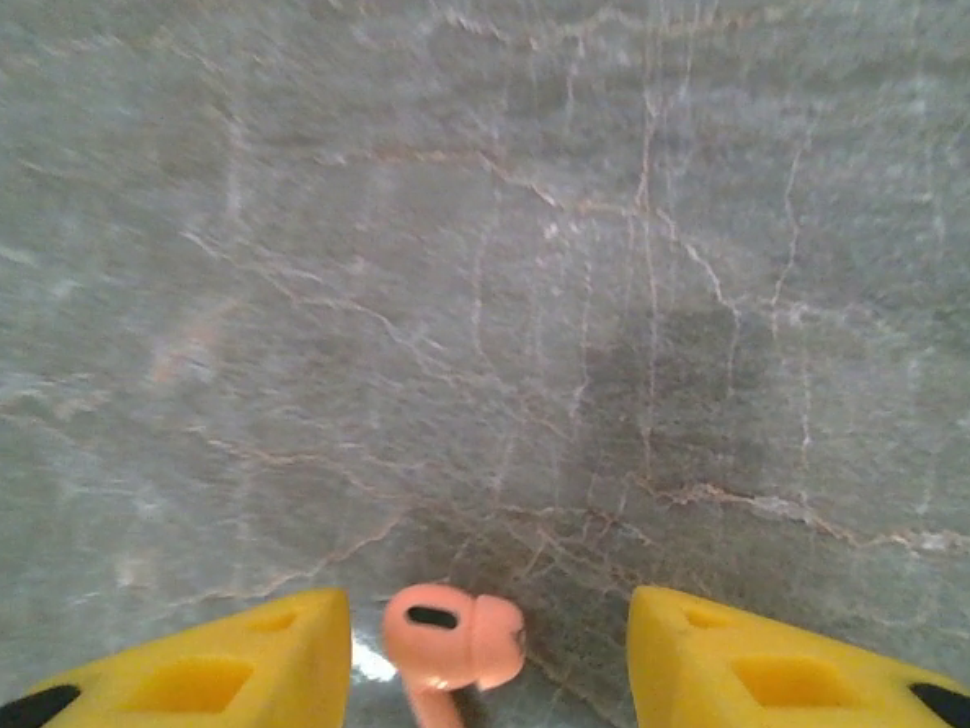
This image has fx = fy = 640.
Estimate depth: the coral earbud at (451,624). Roughly is fine. Write numbers in words.
Ninety-nine millimetres
In the wrist camera image, what side-to-side and up-down translation aligns the tool tip with the coral earbud at (451,624)? Roughly is fine. Write numbers in words.
Six millimetres to the left, then five millimetres down
